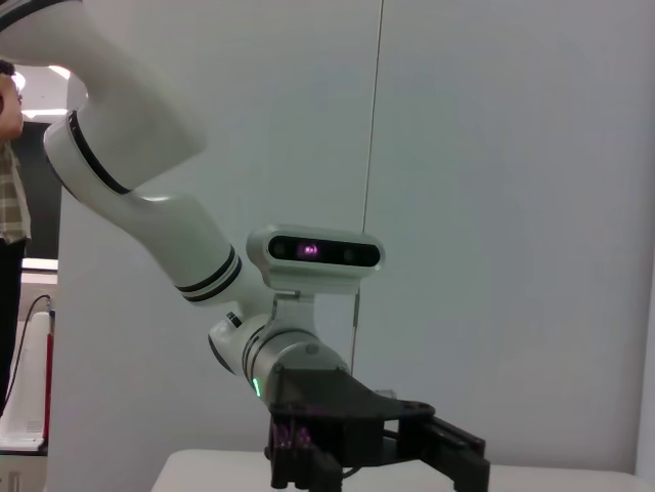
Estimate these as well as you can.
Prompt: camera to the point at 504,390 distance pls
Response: ~78.0 cm

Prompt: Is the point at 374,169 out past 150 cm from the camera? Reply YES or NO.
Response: NO

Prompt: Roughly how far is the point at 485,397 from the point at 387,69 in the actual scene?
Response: ~42.3 cm

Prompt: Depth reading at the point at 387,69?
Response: ~75.6 cm

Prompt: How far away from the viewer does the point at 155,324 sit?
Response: ~76.2 cm

